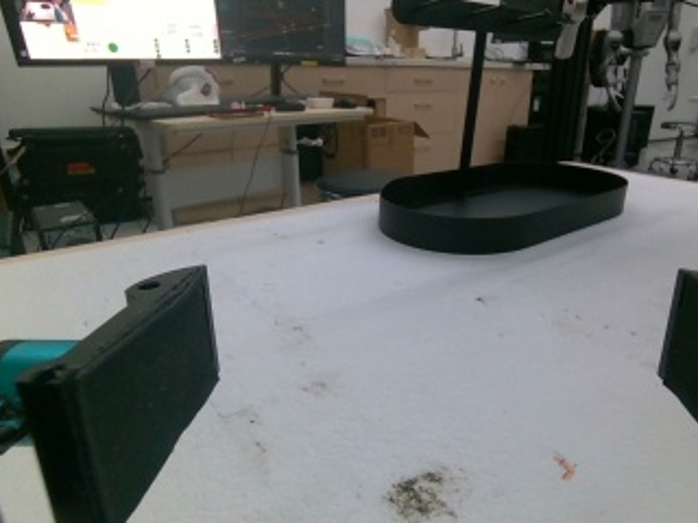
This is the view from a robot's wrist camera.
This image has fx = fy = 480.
sensor-to-tray at 502,203 distance - 0.500 meters
camera range gap the point at 116,210 over the point at 293,134 - 0.615 meters
the point at 662,473 depth value - 0.162 meters
the point at 140,484 distance from lens - 0.066 meters
